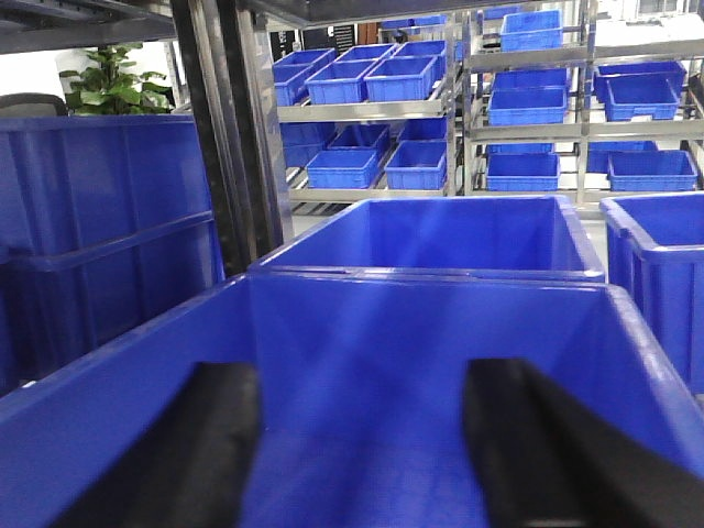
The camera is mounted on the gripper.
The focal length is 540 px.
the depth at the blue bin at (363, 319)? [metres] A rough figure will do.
0.51

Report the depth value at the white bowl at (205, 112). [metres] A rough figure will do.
Not in the image

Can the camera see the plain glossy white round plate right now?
No

